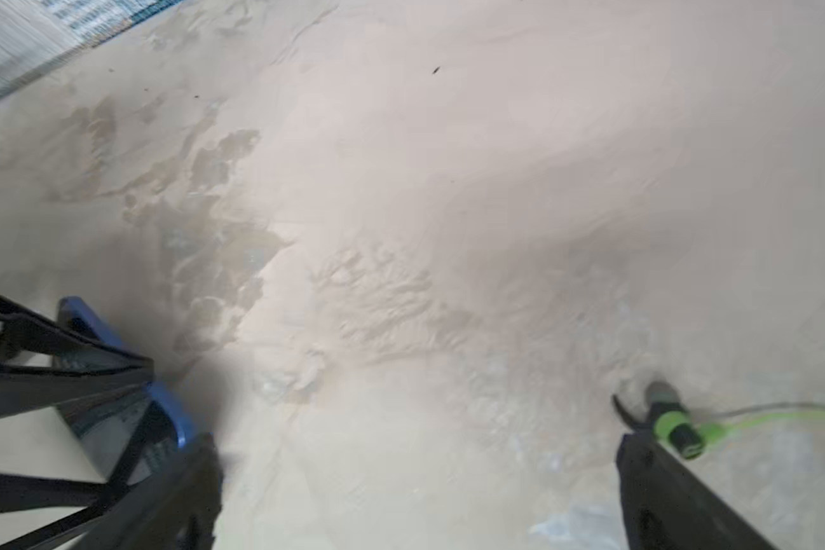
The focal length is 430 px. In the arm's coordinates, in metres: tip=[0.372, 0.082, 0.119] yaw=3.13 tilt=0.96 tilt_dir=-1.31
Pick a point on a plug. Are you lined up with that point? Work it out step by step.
Plug: pixel (668, 423)
Going straight down, the gripper lands at: (509, 454)
Offset right in the picture ≈ 0.062 m
Offset up in the picture ≈ 0.011 m
Picture right, in the arm's axes = (cos(yaw), sin(yaw)) = (cos(3.13), sin(3.13)) = (-1.000, 0.012)
Picture up, in the arm's axes = (-sin(yaw), cos(yaw)) = (-0.012, -1.000)
Move = offset right * picture right + offset up * picture up = 0.062 * (-1.000, 0.012) + 0.011 * (-0.012, -1.000) = (-0.062, -0.010) m
Target = tip + move = (0.372, 0.082) + (-0.062, -0.010) = (0.310, 0.072) m
Length of the move = sqrt((-0.062)^2 + (-0.010)^2) = 0.063 m
Lined up (within 0.02 m)? 0.063 >= 0.02, so no
